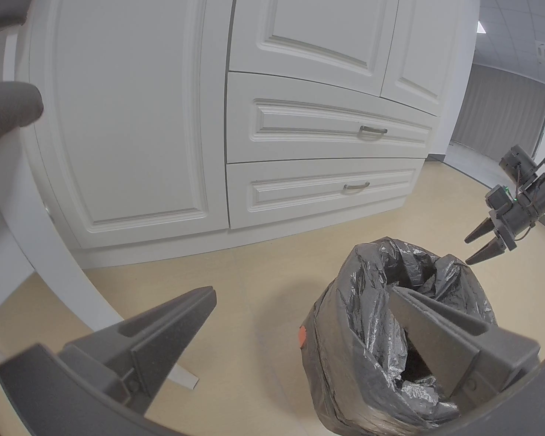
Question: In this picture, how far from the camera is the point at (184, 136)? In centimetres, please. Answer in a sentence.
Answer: Measured from the camera, the point at (184, 136) is 33.3 centimetres away.

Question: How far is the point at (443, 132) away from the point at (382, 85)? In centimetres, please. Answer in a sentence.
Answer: The actual distance between the point at (443, 132) and the point at (382, 85) is close to 185.1 centimetres.

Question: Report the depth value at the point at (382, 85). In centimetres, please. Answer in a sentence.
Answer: Seen from the camera, the point at (382, 85) lies at a depth of 38.1 centimetres.

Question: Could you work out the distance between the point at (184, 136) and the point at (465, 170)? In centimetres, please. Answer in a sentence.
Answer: The distance of the point at (184, 136) from the point at (465, 170) is about 267.1 centimetres.

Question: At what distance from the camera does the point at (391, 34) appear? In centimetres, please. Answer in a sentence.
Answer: The point at (391, 34) lies at roughly 29.2 centimetres from the camera.

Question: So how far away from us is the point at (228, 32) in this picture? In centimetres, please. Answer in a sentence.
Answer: The range from the camera to the point at (228, 32) is 23.9 centimetres.

